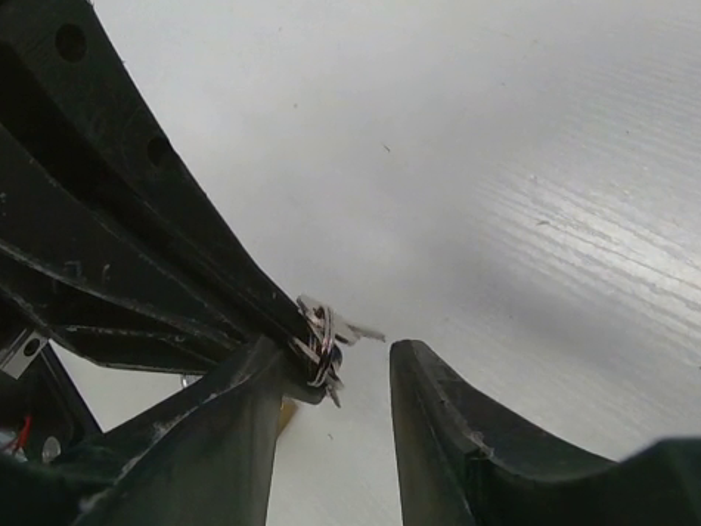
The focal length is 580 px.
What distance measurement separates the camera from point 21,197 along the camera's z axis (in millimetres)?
121

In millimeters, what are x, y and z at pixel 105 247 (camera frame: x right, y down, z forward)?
(-57, -4, 135)

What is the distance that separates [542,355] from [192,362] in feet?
0.537

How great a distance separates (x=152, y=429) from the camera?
8.1 cm

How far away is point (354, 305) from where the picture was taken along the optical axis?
336 millimetres

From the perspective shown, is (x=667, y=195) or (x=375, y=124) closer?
(x=667, y=195)

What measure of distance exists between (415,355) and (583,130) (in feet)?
0.658

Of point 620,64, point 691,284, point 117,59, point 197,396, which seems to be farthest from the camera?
point 620,64

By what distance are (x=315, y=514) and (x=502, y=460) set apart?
0.283 meters

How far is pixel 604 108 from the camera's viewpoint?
272 millimetres

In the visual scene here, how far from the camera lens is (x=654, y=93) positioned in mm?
260

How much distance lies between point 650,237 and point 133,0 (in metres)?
0.537

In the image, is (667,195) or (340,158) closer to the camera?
(667,195)

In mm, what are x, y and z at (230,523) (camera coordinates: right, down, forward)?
(-17, 37, 81)

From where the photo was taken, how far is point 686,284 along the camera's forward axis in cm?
23.7

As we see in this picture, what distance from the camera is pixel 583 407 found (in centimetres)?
25.1

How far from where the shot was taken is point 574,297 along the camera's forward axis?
26.2cm

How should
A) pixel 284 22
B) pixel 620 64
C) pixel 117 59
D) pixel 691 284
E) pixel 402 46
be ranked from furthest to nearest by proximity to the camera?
pixel 284 22
pixel 402 46
pixel 620 64
pixel 691 284
pixel 117 59

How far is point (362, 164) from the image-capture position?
1.160ft

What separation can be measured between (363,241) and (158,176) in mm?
205

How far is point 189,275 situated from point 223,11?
391 millimetres

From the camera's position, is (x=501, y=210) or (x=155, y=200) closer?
(x=155, y=200)

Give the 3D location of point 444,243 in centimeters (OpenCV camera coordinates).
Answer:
(5.0, -1.1, 30.8)
